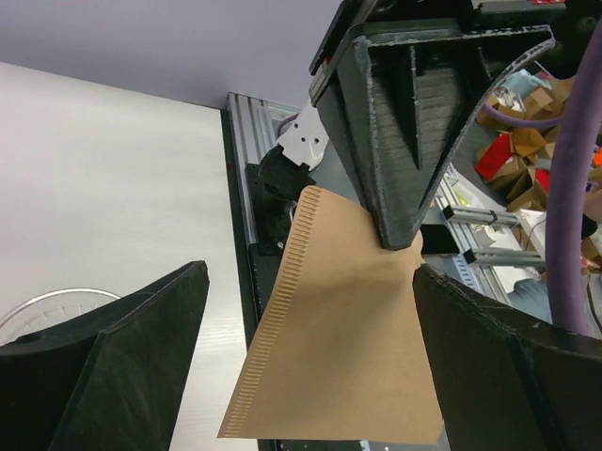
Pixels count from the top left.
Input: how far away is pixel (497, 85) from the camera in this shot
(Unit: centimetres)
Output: I'd say 15 cm.
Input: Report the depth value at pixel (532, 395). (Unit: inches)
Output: Approximately 3 in.
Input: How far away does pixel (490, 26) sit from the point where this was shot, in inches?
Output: 6 in, roughly.
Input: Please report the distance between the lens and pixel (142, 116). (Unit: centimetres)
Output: The depth is 67 cm.
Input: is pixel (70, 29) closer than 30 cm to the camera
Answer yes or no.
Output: No.
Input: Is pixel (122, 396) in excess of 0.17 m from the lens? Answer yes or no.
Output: No.
